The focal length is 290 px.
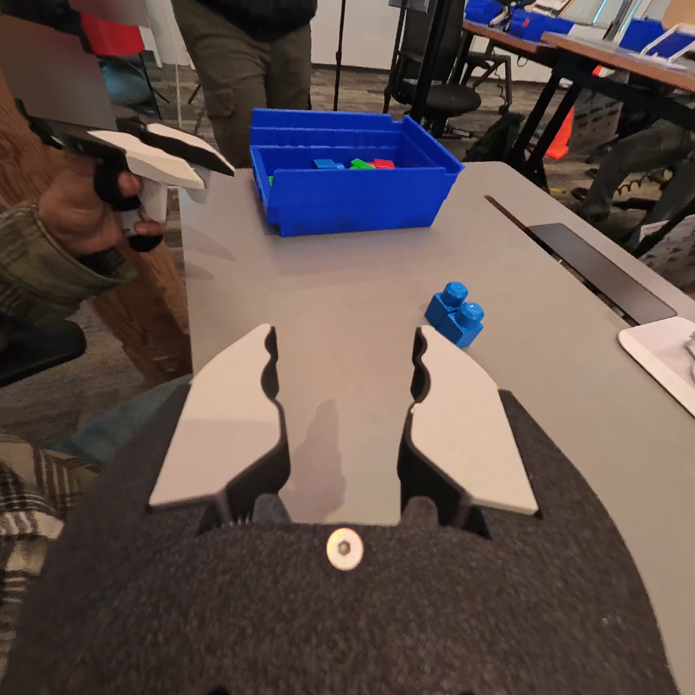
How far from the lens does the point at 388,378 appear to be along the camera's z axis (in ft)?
1.054

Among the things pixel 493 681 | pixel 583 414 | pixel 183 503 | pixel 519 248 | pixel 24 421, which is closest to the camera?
pixel 493 681

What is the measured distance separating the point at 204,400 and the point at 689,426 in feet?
1.643

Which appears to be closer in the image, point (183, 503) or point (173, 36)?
point (183, 503)

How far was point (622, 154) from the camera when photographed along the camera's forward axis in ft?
6.016

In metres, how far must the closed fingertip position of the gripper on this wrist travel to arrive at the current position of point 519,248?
0.502

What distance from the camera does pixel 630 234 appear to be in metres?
2.187

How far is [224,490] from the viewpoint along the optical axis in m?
0.061

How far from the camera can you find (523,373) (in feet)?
1.139

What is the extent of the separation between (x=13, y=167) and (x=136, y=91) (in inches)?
69.76

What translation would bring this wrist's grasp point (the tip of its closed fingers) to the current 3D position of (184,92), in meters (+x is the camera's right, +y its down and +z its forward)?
(-1.609, -2.504, 2.734)

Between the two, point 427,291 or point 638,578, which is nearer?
point 638,578

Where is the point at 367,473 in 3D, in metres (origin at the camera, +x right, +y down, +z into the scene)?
(0.018, 0.112, 0.259)

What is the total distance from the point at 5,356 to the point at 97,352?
0.949 metres

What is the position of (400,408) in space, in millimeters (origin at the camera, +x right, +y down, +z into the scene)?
(55, 63, 301)

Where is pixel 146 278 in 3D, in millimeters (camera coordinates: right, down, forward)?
(-466, -161, 677)

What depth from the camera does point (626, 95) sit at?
1382 mm

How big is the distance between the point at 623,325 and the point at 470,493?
0.523 m

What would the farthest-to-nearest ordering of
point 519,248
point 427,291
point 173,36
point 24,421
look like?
point 173,36 > point 24,421 > point 519,248 > point 427,291

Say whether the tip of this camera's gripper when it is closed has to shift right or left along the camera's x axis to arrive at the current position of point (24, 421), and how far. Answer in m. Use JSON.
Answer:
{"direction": "left", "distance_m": 1.037}

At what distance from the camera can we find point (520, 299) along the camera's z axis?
1.406ft

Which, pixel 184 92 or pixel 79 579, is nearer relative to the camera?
pixel 79 579

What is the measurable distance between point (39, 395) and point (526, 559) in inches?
56.52

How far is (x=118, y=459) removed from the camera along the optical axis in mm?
67

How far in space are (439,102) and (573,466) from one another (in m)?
2.522

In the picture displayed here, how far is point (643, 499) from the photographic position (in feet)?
0.905

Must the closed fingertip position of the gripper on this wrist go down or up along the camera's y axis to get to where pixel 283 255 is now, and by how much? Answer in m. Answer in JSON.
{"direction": "up", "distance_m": 0.123}
